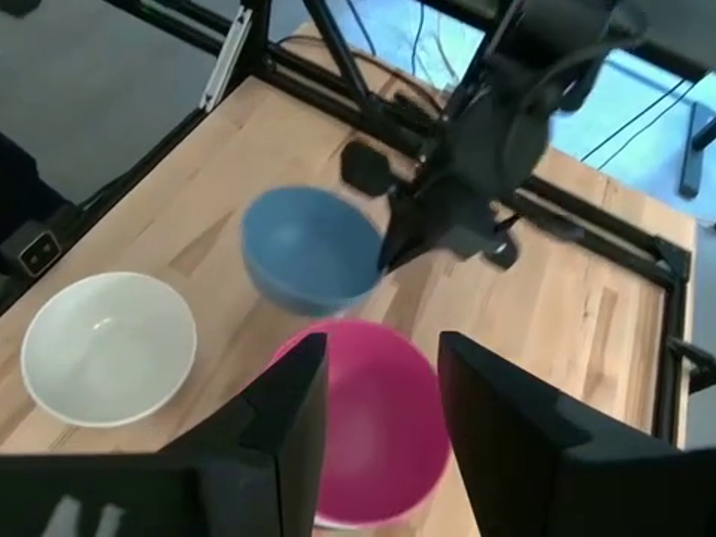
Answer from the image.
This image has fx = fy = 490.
With the camera unmoved, the horizontal direction the white bowl @ 106,358 must move in to be centred is right.
Decreasing the gripper's distance from the blue bowl @ 309,236 requires a lateral move to the left.
If the magenta bowl @ 385,442 were picked up and set down at the white bowl @ 106,358, it would have traveled across the image to the left.
